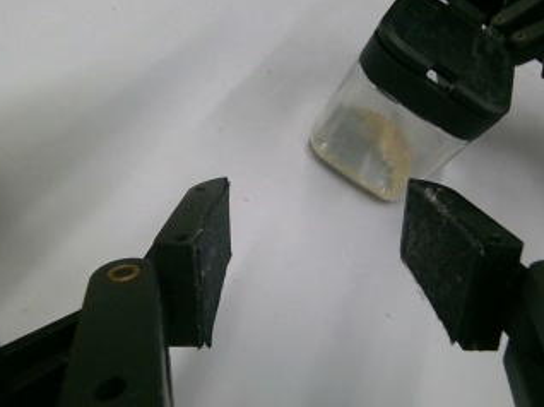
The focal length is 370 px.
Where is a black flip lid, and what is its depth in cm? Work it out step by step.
Position in the image: (425, 40)
Opposite edges: (381, 24), (507, 112)
Size in the image = sqrt((507 - 381)^2 + (112 - 24)^2) = 154 px
Real size ≈ 7.2 cm
Depth = focal length * real size / size in the image = 370 * 7.2 / 154 = 17.3 cm
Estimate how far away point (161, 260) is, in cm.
7.5
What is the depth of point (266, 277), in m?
0.182
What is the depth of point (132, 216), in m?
0.174
